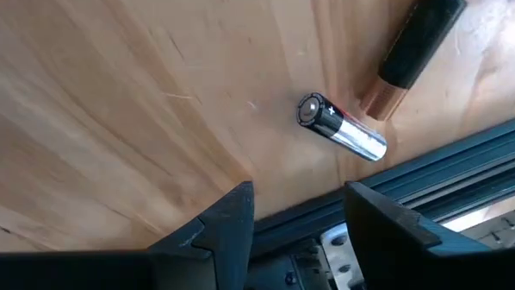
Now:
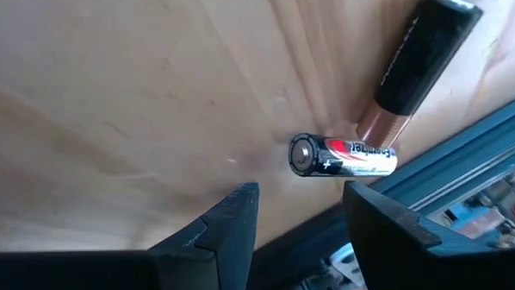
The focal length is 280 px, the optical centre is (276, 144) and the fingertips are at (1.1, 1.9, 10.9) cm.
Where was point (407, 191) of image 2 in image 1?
[399, 186]
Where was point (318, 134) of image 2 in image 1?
[326, 97]
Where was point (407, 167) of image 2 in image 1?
[401, 167]
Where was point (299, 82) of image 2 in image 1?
[317, 39]
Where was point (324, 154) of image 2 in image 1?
[327, 112]
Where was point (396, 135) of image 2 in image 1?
[392, 108]
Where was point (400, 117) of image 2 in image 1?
[397, 89]
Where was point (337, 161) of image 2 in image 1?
[339, 122]
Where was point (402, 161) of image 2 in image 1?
[397, 160]
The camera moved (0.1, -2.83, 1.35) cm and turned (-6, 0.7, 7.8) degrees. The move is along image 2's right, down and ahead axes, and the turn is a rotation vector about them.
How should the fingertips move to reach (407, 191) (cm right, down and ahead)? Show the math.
Match in image 1: (399, 186)
Lens distortion: small
Without the rotation = (399, 186) rotated by (6, -0.7, -7.8) degrees = (397, 140)
Parallax in y = 140 - 191 = -51 px
Pixels from centre = 140 - 144 = -4 px
Depth = (focal length * move down - pixels from centre * move ahead) / parallax = (280 * (-2.83) - (-4) * 1.35) / (-51) = (-792.4 - (-5.4)) / (-51) = -787 / (-51) = 15.4 cm
Right of the camera = (x - centre x) * depth / focal length = (407 - 276) * 15.4 / 280 = 7.2 cm
Down from the camera = (y - centre y) * depth / focal length = (191 - 144) * 15.4 / 280 = 2.6 cm
Offset = (right, down, depth) - fingertips = (7.2, 2.6, 15.4) - (1.1, 1.9, 10.9) = (6.1, 0.7, 4.5) cm
Between the fingers? no
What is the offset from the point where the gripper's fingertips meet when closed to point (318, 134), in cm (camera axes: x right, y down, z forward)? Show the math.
Match in image 1: (326, 97)
Lens distortion: small
Without the rotation = (326, 97) rotated by (6, -0.7, -7.8) degrees = (315, 60)
Parallax in y = 60 - 134 = -74 px
Pixels from centre = 60 - 144 = -84 px
Depth = (focal length * move down - pixels from centre * move ahead) / parallax = (280 * (-2.83) - (-84) * 1.35) / (-74) = (-792.4 - (-113.4)) / (-74) = -679 / (-74) = 9.2 cm
Right of the camera = (x - centre x) * depth / focal length = (318 - 276) * 9.2 / 280 = 1.4 cm
Down from the camera = (y - centre y) * depth / focal length = (134 - 144) * 9.2 / 280 = -0.3 cm
Offset = (right, down, depth) - fingertips = (1.4, -0.3, 9.2) - (1.1, 1.9, 10.9) = (0.3, -2.2, -1.7) cm
Between the fingers? no
